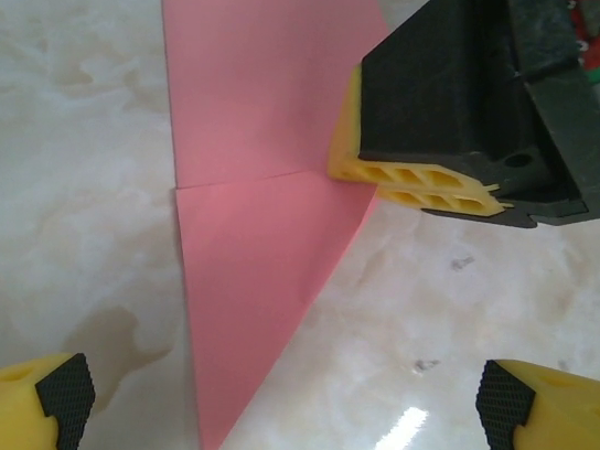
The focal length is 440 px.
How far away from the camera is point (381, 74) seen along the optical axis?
5.26 inches

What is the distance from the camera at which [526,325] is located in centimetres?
21.2

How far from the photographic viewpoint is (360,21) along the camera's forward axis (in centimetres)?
23.7

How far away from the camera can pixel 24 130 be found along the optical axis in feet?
0.51

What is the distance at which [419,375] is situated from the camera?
18.3cm

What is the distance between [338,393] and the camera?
0.17m

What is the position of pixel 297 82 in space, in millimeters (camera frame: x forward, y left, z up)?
(207, 1, 68)

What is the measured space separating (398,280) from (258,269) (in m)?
0.06

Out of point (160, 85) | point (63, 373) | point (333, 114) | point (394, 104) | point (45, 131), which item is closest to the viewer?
point (63, 373)

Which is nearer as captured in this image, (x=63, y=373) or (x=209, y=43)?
(x=63, y=373)

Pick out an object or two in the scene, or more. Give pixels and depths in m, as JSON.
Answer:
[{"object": "folded pink paper", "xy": [256, 195], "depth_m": 0.181}]

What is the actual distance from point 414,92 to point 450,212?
49 millimetres

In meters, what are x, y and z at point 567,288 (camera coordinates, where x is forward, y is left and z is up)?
(0.231, -0.140, -0.033)

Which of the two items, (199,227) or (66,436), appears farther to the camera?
(199,227)

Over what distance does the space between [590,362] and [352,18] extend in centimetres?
21.5

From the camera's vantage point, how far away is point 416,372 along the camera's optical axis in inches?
7.20

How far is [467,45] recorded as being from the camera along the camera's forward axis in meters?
0.12

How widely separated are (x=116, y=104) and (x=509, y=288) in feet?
0.65
